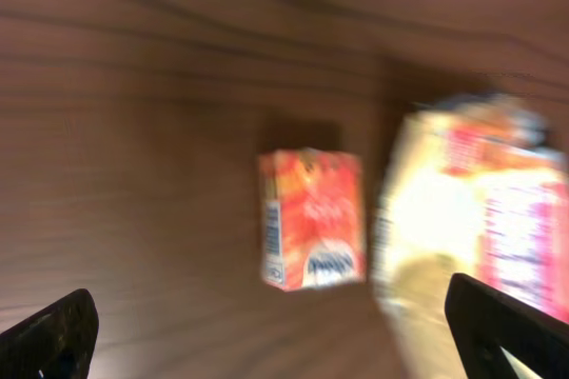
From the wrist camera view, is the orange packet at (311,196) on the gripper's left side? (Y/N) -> N.
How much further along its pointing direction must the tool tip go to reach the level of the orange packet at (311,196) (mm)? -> Approx. 101 mm.
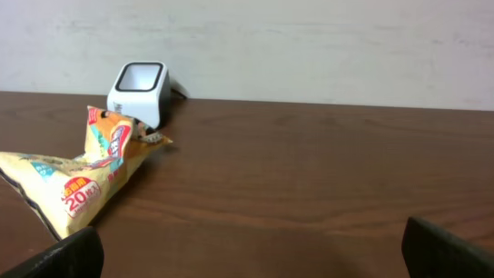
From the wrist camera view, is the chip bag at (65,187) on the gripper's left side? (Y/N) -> Y.
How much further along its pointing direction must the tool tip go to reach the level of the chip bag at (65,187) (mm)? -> Approx. 178 mm.
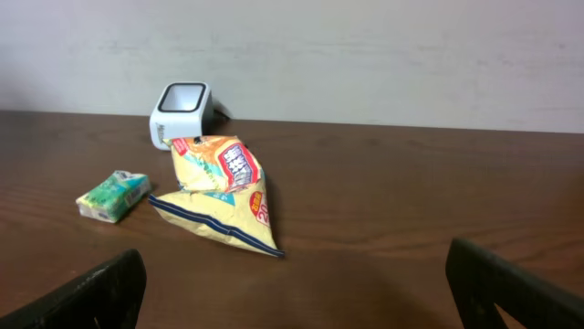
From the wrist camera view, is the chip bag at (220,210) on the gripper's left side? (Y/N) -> Y.
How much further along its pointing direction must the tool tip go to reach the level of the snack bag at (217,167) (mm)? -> Approx. 263 mm.
